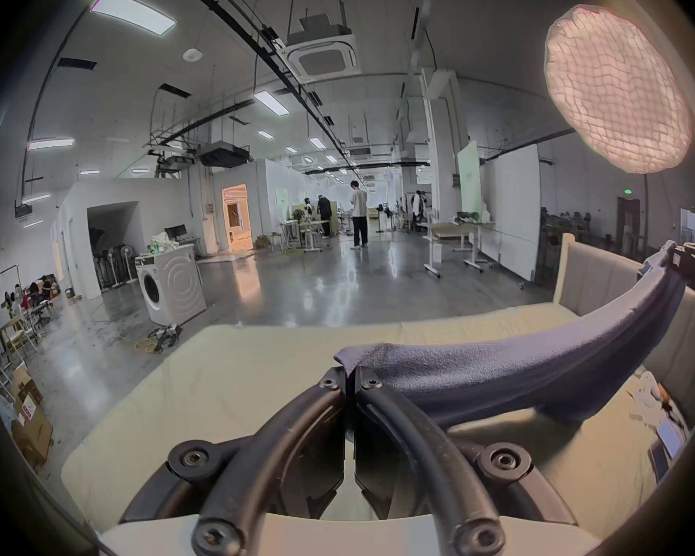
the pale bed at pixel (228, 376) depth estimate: 67.0 centimetres.
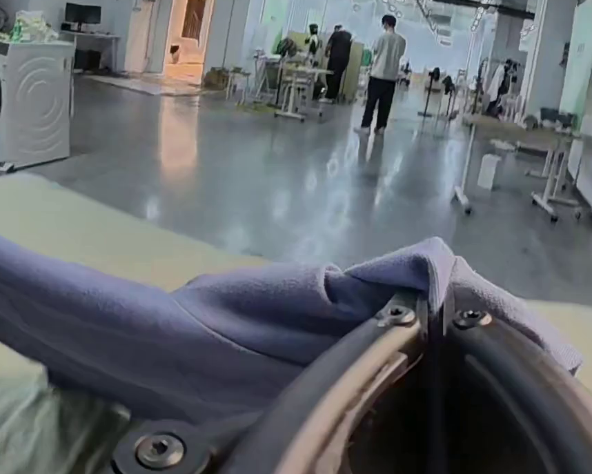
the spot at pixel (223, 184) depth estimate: 293.8 centimetres.
